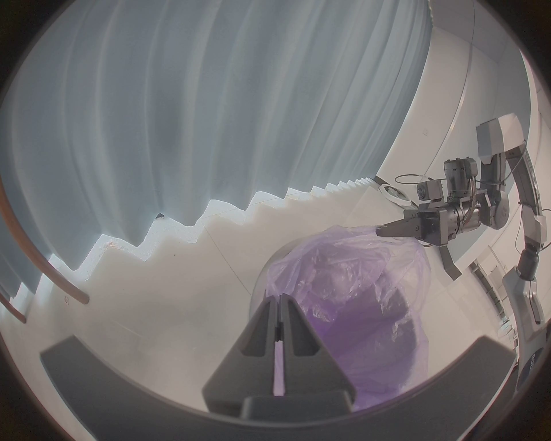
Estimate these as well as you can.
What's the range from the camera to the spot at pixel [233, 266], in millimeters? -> about 393 millimeters
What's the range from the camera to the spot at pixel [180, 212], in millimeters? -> about 371 millimeters
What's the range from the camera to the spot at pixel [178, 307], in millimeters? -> about 268 millimeters
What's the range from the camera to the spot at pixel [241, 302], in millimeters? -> about 324 millimeters
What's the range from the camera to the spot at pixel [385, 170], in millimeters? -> about 1702 millimeters
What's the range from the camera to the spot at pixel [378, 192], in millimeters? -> about 1482 millimeters
